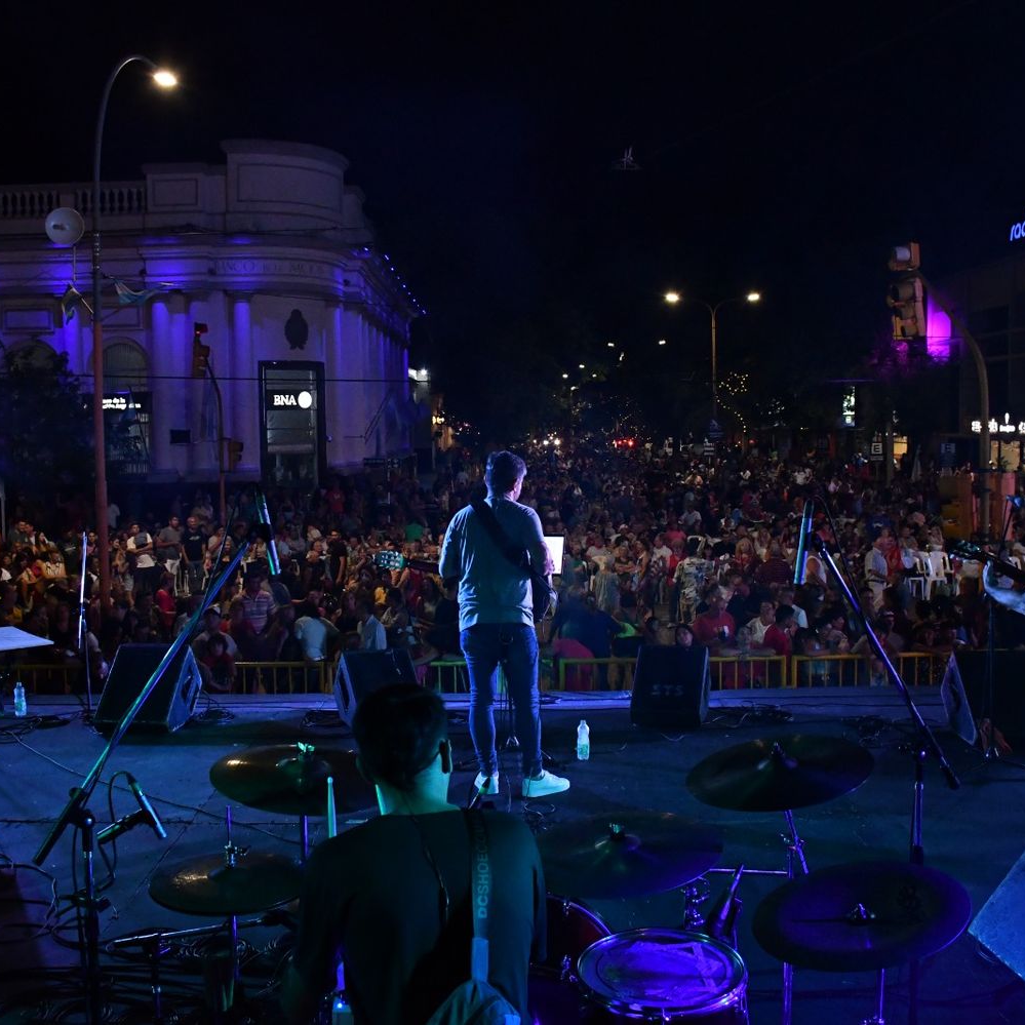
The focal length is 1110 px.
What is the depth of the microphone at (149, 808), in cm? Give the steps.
Edge pixels: (128, 777), (163, 839)
Actual size across the view ≈ 32.6 cm
Apparent size = √((163 - 128)² + (839 - 777)²) = 71 px
Distance from the camera = focal length · actual size / apparent size = 1110 · 32.6 / 71 = 509.7 cm
